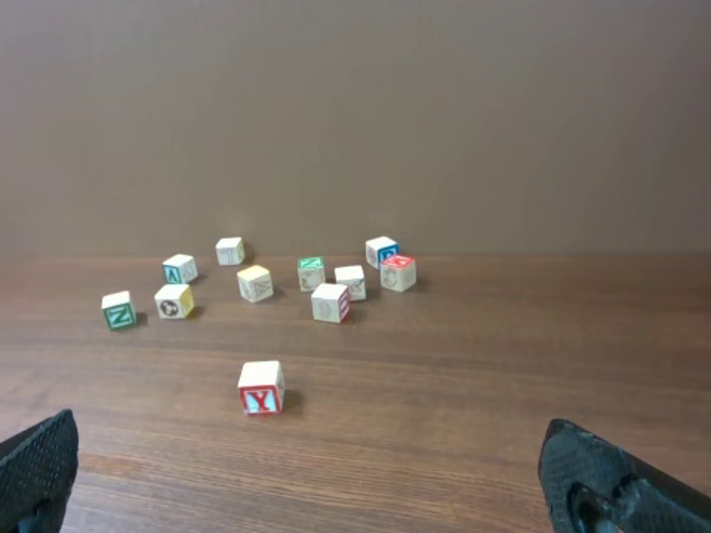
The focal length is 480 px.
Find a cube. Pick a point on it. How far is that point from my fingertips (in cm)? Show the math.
Where the fingertips would meet: at (308, 442), depth ≈ 9.5 cm
Cube: at (262, 379), depth ≈ 38.0 cm
Forward = object depth − fingertip depth = 38.0 − 9.5 = 28.5 cm
Right of the fingertips ≈ -3.6 cm
Down from the fingertips ≈ 5.5 cm
Distance = √(forward² + right² + down²) = √(28.5² + (-3.6)² + 5.5²) = 29.2 cm
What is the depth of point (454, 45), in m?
0.51
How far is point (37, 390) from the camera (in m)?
0.46
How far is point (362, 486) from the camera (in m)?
0.31
